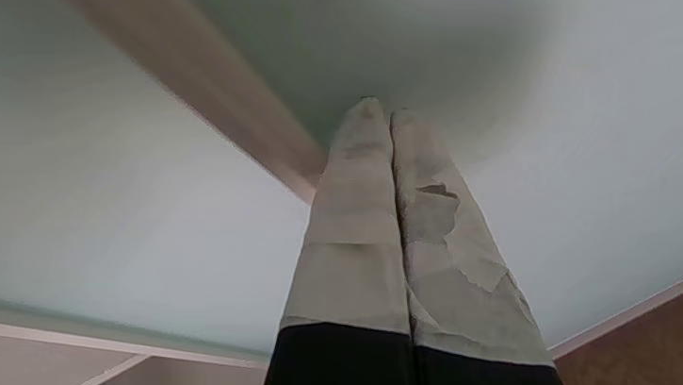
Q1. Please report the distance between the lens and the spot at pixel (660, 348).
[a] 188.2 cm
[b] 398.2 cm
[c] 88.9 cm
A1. [c]

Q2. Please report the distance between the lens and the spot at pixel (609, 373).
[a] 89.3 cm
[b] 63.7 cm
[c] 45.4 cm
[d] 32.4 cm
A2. [a]

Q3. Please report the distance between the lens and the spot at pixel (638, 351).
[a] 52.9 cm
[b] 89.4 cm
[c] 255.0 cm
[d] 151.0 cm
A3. [b]

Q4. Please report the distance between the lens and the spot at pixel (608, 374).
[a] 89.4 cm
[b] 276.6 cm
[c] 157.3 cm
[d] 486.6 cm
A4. [a]

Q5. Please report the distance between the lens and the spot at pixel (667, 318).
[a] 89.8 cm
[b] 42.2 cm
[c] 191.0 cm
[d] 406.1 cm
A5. [a]

